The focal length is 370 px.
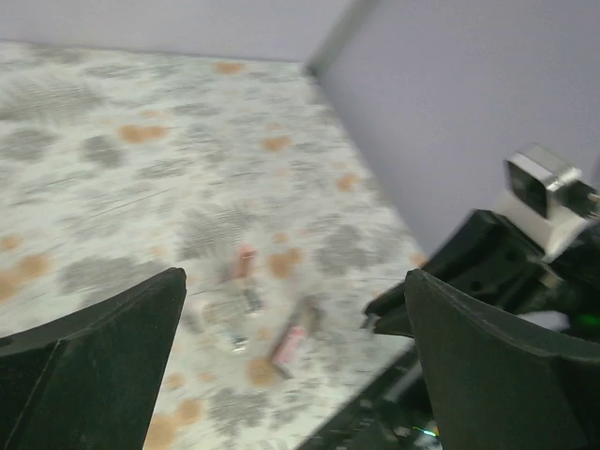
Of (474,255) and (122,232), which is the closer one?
(474,255)

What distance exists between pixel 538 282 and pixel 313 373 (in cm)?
37.2

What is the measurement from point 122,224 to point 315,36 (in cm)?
66.5

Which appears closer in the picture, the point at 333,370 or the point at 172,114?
the point at 333,370

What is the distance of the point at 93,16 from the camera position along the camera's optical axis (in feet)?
1.85

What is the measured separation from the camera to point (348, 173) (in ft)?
2.73

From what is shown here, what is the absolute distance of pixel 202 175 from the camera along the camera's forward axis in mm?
607

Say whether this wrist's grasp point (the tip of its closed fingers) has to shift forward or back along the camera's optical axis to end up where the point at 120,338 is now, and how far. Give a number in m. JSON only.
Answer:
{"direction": "back", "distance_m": 0.052}

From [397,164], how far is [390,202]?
0.10 m

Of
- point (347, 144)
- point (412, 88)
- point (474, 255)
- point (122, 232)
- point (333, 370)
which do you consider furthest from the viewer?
point (347, 144)

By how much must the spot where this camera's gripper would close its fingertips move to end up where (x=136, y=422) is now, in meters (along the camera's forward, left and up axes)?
(-0.042, 0.045, -0.039)

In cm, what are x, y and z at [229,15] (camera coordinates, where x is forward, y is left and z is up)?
(69.4, 14.0, 41.2)

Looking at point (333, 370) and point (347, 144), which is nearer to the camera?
point (333, 370)

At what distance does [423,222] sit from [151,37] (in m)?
0.70

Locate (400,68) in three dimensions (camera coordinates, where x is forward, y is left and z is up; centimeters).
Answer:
(83.1, -22.6, 36.9)

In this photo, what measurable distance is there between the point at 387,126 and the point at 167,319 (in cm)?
84.6

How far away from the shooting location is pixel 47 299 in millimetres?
409

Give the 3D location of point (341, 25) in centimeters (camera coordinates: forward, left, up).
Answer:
(88.7, -9.7, 50.0)

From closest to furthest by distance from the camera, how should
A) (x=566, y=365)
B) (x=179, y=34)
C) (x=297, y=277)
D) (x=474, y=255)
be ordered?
(x=566, y=365) < (x=474, y=255) < (x=297, y=277) < (x=179, y=34)

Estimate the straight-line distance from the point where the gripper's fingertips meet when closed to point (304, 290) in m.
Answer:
0.47

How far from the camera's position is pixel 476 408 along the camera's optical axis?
90 millimetres

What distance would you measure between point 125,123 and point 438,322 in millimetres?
593

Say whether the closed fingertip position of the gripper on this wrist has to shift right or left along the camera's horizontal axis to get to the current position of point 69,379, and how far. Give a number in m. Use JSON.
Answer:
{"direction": "left", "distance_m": 0.045}

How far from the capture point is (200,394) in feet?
1.48

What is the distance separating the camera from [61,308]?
41.2cm

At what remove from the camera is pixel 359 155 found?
0.91 metres

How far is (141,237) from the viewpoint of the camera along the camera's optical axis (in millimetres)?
501
